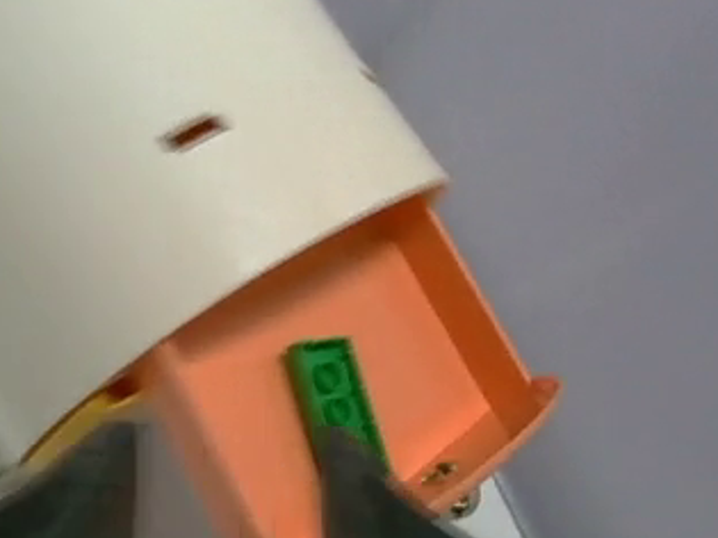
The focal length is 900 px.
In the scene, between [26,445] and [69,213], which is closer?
[69,213]

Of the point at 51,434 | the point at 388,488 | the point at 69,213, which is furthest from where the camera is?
the point at 51,434

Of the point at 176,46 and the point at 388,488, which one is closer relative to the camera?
the point at 388,488

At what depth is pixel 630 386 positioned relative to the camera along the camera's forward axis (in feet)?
2.229

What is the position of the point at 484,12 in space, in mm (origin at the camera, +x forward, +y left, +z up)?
(714, -93, 194)

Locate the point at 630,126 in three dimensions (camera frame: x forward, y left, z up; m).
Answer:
(0.655, -0.186, 0.097)

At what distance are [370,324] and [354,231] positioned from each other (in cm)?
5.0

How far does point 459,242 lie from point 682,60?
8.58 inches

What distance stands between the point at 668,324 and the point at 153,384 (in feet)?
1.467

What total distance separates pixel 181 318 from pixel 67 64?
0.098 metres

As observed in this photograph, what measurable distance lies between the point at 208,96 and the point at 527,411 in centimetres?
21.2

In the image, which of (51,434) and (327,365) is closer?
(51,434)

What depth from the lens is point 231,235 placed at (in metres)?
0.309

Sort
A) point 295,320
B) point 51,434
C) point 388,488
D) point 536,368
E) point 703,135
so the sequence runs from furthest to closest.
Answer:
point 536,368, point 703,135, point 295,320, point 51,434, point 388,488

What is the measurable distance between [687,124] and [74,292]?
0.462 metres

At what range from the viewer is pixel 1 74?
0.312 meters

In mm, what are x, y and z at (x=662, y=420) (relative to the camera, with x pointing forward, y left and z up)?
(667, -218, -111)

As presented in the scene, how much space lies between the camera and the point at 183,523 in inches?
19.98

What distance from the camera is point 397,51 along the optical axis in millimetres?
772

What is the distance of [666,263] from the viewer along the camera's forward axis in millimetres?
651

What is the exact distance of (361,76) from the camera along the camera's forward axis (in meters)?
0.381

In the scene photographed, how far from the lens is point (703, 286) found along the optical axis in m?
0.638

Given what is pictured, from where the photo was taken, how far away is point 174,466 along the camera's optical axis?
0.520 m
